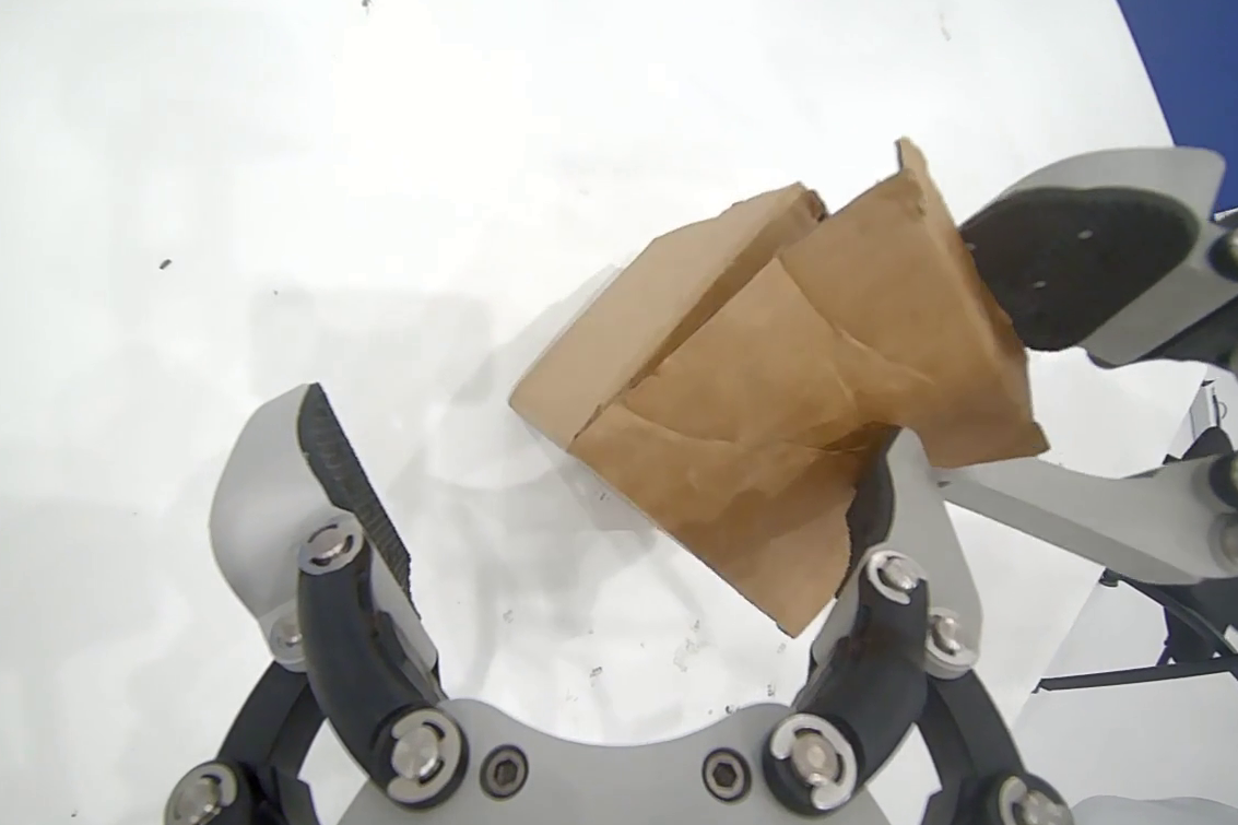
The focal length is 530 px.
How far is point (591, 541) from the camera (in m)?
0.195
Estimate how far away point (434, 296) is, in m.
0.177
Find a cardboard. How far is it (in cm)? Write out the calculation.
Pixel: (734, 381)
Edges: (635, 504), (969, 256)
Span in pixels = sqrt((969 - 635)^2 + (504 - 256)^2) = 416 px
Real span ≈ 8.8 cm
Distance from the camera = focal length * real span / span in pixels = 530 * 8.8 / 416 = 11.2 cm
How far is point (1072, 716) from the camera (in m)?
1.517
